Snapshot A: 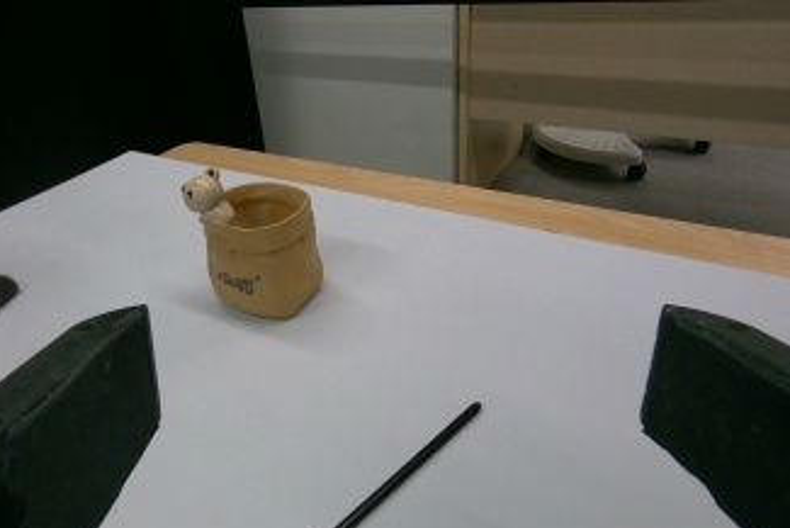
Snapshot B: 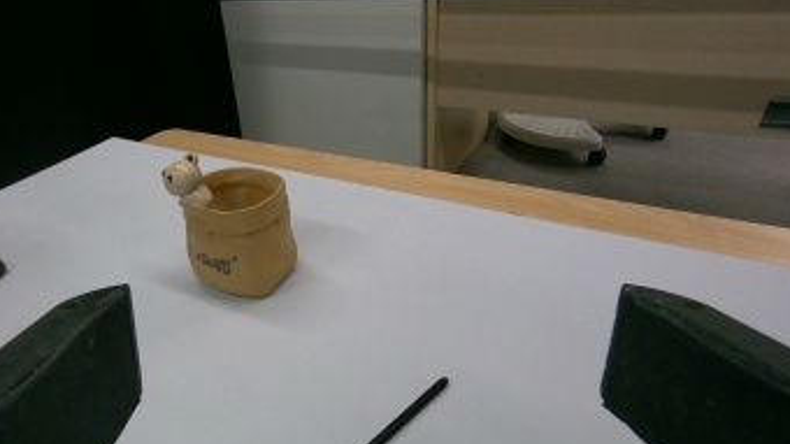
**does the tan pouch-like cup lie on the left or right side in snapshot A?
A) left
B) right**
A

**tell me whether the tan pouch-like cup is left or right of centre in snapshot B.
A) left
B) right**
A

